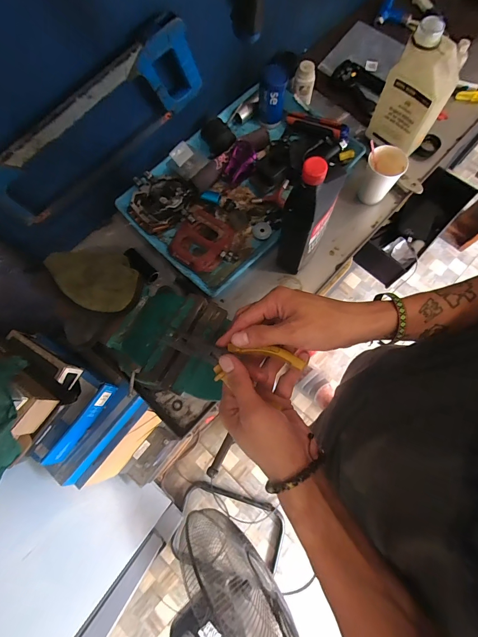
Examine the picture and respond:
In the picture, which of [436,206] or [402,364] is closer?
[402,364]

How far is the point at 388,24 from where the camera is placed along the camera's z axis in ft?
2.576

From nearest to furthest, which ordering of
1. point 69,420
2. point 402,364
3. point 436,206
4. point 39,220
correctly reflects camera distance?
point 402,364
point 39,220
point 69,420
point 436,206

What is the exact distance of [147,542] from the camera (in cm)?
95.0

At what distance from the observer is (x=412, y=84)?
54.9 cm

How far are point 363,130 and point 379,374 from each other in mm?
601

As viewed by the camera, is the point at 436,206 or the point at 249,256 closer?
the point at 249,256

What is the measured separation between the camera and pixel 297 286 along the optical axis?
0.629 m

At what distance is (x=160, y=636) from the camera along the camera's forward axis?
4.048ft

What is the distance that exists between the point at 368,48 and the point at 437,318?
78.9 cm

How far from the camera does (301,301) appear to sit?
323 mm

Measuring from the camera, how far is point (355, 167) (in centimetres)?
69.0

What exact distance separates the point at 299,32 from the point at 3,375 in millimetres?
1011

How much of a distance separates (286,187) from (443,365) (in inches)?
19.65

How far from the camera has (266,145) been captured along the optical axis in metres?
0.696

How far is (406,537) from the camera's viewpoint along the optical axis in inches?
10.51

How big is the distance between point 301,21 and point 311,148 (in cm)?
39.0

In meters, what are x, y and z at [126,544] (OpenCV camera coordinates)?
(-0.308, 0.622, 0.870)

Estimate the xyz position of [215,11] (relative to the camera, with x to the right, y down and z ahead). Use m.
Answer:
(-0.040, -0.519, 0.536)

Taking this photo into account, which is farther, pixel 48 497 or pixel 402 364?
pixel 48 497

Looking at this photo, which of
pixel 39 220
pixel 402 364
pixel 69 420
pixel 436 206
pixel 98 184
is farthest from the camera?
pixel 436 206

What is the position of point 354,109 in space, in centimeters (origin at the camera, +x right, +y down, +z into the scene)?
(27.0, -48.8, 74.2)

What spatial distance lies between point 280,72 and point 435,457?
2.357 feet
